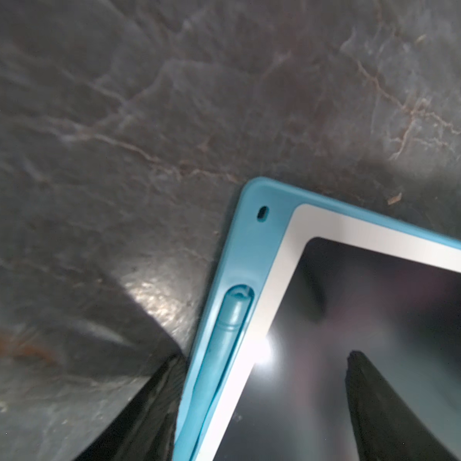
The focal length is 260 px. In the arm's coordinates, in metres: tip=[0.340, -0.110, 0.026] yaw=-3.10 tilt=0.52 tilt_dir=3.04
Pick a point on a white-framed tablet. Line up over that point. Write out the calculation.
White-framed tablet: pixel (334, 227)
Where the gripper would land: (257, 363)
Offset right in the picture ≈ 0.030 m
Offset up in the picture ≈ 0.047 m
Picture right, in the arm's axes = (cos(yaw), sin(yaw)) = (cos(-3.10), sin(-3.10)) = (-0.999, -0.042)
Picture up, in the arm's axes = (-sin(yaw), cos(yaw)) = (0.042, -0.999)
Move = offset right · picture right + offset up · picture up = 0.030 · (-0.999, -0.042) + 0.047 · (0.042, -0.999) = (-0.028, -0.048) m
Target = tip + move = (0.340, -0.110) + (-0.028, -0.048) = (0.312, -0.158) m
Distance to move = √((-0.028)² + (-0.048)²) = 0.056 m
Lined up before the move (within 0.02 m)? 0.056 ≥ 0.02, so no
